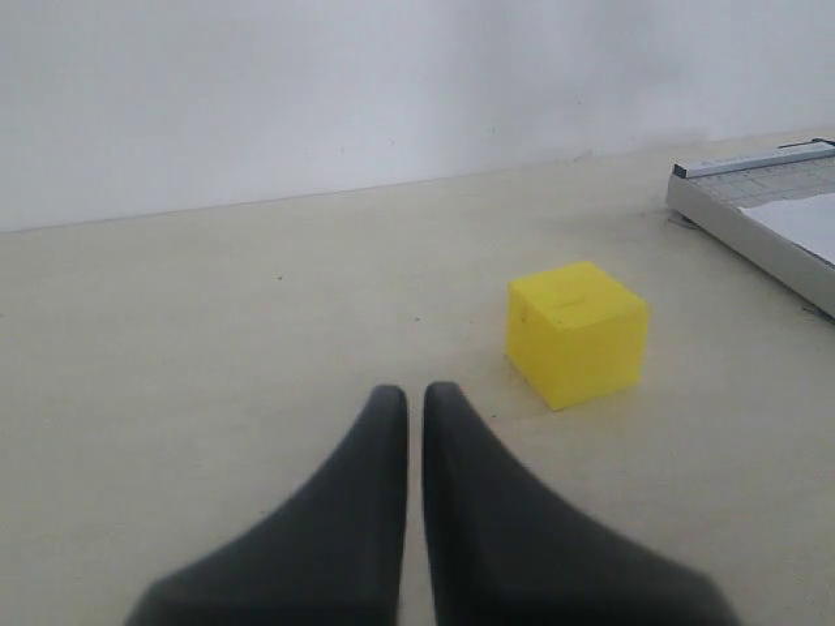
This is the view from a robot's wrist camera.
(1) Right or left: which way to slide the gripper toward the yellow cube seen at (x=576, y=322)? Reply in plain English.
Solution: To bring the tool in line with the yellow cube seen at (x=576, y=322), nudge it right.
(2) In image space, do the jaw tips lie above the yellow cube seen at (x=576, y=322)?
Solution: No.
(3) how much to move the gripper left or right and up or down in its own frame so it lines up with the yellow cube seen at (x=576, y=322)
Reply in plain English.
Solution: The in-plane displacement from the gripper axis to the yellow cube seen at (x=576, y=322) amounts to 10.0 cm to the right and 7.8 cm down.
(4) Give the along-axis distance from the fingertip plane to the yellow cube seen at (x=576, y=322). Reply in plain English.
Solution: For the fingertips to be even with the yellow cube seen at (x=576, y=322), the arm must advance 22.7 cm.
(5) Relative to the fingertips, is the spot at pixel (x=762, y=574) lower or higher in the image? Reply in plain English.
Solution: In the image, the spot at pixel (x=762, y=574) appears lower than the fingertips.
